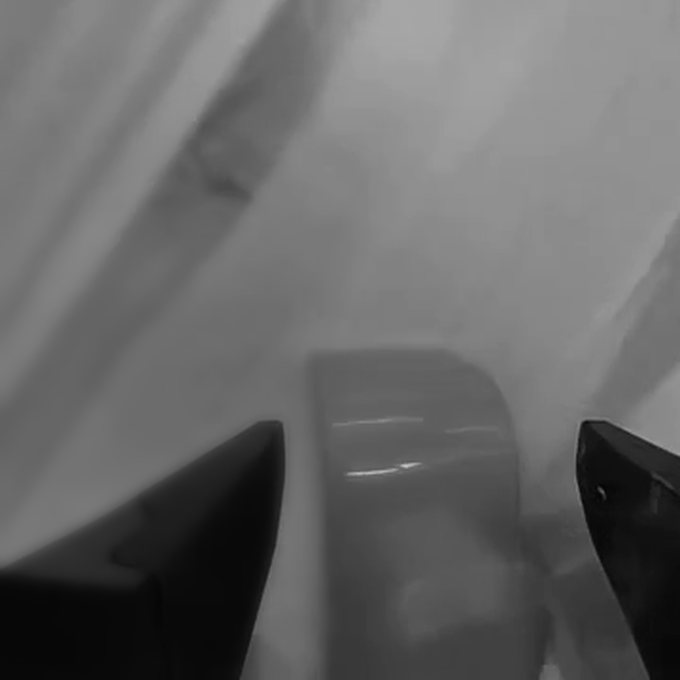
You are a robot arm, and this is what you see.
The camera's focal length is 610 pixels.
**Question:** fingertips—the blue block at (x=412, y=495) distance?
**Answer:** roughly 0.5 inches

